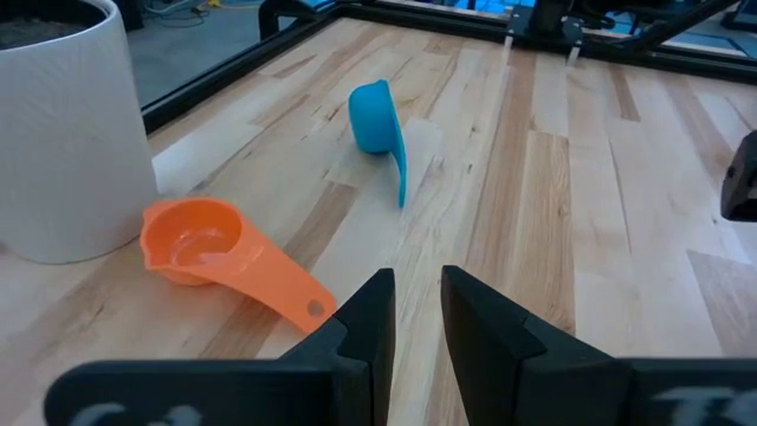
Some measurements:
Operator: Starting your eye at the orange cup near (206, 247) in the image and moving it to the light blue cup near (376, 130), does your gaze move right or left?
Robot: Right
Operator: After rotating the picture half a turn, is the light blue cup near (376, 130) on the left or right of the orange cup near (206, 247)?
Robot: Left
